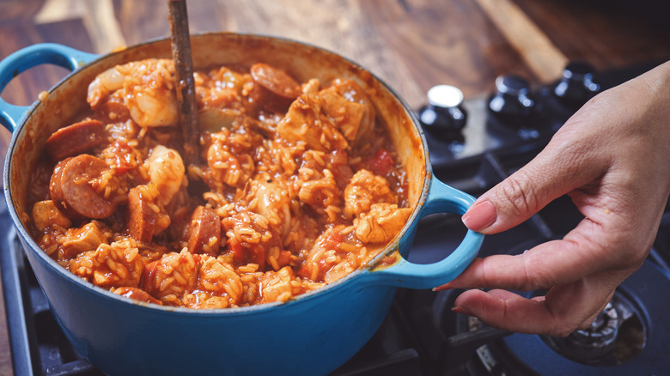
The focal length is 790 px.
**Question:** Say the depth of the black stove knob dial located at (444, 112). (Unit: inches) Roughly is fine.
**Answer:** 25

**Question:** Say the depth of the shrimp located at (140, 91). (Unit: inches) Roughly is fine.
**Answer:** 19

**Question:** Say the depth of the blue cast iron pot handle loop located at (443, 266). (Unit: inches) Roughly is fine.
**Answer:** 16

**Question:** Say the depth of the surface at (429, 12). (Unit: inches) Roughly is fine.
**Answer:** 32

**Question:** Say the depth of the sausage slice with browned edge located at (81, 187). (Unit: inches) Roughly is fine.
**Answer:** 18

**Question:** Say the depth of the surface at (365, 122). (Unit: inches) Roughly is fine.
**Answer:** 21

